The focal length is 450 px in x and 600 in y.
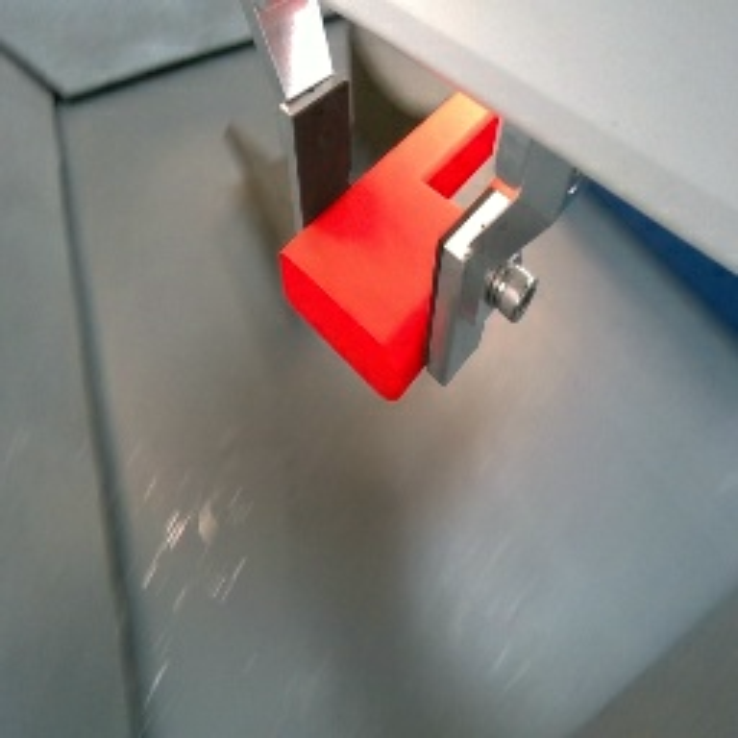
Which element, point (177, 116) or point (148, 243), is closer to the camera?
point (148, 243)

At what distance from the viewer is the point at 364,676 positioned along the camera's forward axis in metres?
0.181

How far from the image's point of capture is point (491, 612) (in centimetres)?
19.1

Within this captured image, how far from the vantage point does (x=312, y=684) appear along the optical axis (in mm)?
180

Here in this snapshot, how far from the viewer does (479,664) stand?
0.597 ft

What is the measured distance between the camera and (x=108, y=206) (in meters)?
0.338

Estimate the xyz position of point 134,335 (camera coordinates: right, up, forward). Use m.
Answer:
(-0.139, 0.015, 0.274)

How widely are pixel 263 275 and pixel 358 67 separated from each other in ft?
0.442

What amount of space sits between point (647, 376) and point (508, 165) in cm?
18.8

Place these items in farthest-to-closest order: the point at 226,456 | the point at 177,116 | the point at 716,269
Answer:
the point at 177,116
the point at 716,269
the point at 226,456

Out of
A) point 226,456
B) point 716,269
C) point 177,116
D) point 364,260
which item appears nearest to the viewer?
point 364,260

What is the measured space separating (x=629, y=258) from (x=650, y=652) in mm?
189

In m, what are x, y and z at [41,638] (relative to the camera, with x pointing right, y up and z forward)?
(-0.117, -0.074, 0.163)

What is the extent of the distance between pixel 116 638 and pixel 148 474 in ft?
0.212

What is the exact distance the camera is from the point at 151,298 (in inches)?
11.39

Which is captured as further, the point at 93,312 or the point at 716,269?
the point at 93,312

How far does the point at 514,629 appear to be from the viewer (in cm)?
18.7

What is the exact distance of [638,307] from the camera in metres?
0.271

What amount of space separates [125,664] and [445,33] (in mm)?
199

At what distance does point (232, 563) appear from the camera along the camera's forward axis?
20.5 cm

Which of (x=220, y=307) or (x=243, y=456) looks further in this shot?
(x=220, y=307)

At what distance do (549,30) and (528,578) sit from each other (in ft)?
0.581

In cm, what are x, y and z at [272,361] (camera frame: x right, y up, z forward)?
(-5.1, 0.3, 26.0)
